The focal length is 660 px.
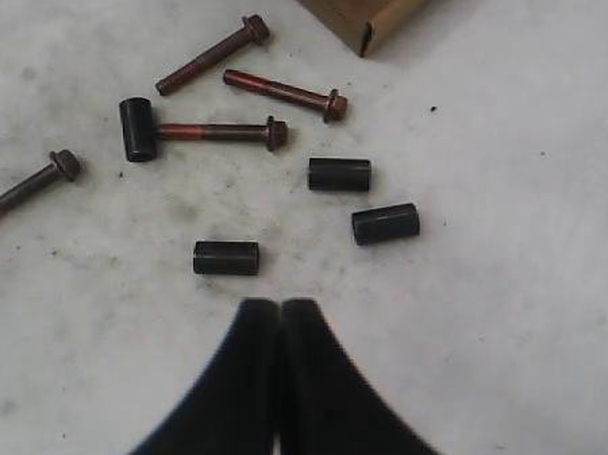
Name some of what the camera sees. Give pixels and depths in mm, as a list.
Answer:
- bolt [222,132]: 368 mm

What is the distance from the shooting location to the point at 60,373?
355 mm

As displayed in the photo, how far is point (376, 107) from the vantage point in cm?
38.0

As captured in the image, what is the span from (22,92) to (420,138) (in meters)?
0.235

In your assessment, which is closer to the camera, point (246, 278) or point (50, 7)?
point (246, 278)

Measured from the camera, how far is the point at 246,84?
14.74 inches

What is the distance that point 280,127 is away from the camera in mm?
364

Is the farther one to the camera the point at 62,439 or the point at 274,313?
the point at 62,439

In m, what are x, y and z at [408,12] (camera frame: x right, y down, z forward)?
(0.060, -0.123, 0.373)

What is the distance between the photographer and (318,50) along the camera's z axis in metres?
0.387

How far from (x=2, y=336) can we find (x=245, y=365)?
309mm

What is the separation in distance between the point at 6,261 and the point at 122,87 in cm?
11.7

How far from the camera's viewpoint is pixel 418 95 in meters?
0.381

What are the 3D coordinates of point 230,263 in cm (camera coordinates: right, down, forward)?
(-3.8, 1.9, 34.9)

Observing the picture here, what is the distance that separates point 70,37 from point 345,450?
14.79 inches

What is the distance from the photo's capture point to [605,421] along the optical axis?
0.346m

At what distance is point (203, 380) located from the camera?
0.292ft

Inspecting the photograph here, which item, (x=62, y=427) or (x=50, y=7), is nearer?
(x=62, y=427)
